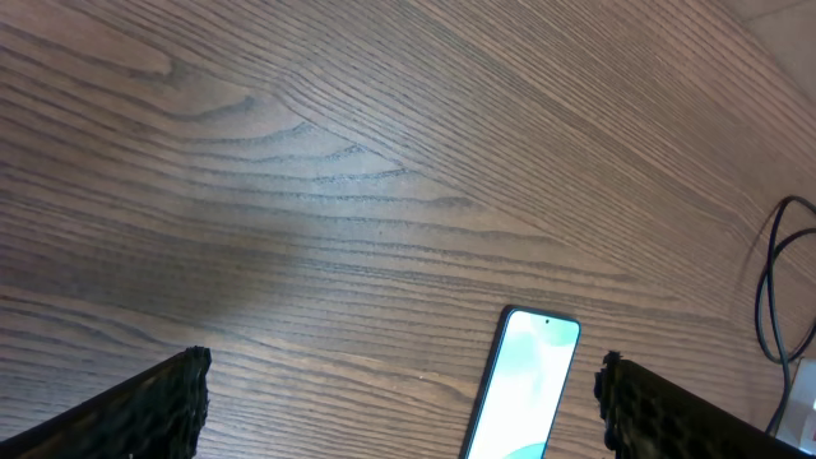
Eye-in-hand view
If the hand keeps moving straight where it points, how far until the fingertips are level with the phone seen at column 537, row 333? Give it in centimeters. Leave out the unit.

17.2

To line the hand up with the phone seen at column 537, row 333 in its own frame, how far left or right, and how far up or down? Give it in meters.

right 0.096 and down 0.132

